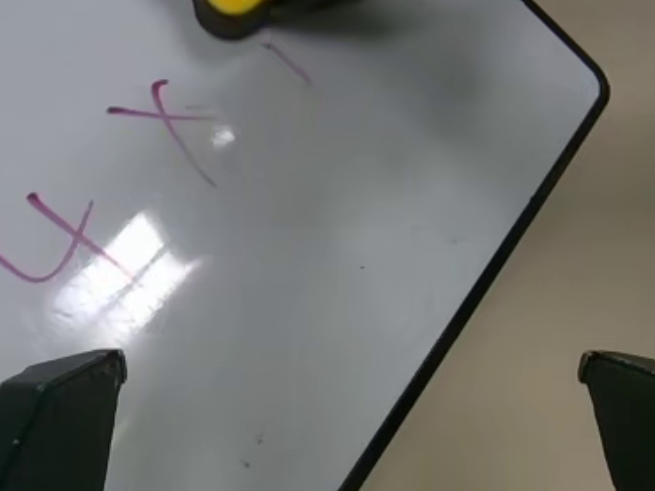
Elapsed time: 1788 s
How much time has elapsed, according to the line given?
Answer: 1788 s
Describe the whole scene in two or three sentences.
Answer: A shiny white board with a black edge and a rounded corner fills most of the view, next to a plain beige surface. Purplish-pink marker strokes, some shaped like crosses, are drawn on the board, and bright light reflects off it. Two dark gripper fingers show at the lower left and lower right, and part of a black and yellow object is at the top.
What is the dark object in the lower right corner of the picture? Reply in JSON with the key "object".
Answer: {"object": "gripper finger"}
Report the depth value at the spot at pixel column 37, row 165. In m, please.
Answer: 0.179
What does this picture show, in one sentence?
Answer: It shows a gripper's view of a glossy white board with a black border and purplish-pink marker strokes on it, beside a plain beige surface.
